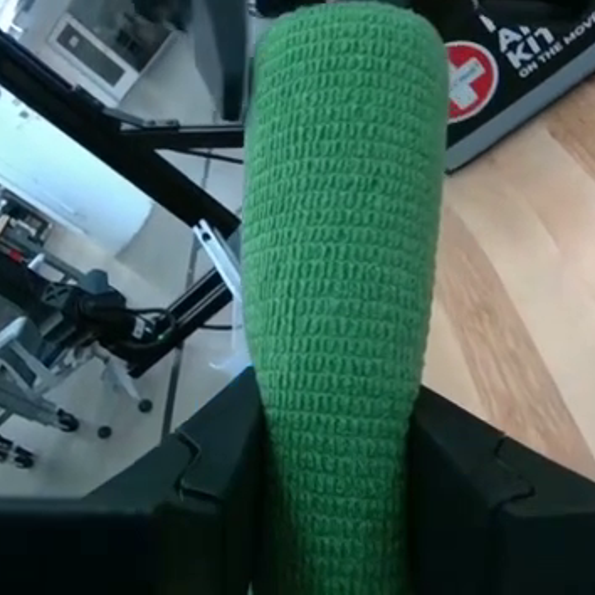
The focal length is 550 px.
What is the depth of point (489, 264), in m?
0.41
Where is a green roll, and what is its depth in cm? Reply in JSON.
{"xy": [348, 106], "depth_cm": 8.2}
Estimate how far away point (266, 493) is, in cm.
8.3
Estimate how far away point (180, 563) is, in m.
0.04
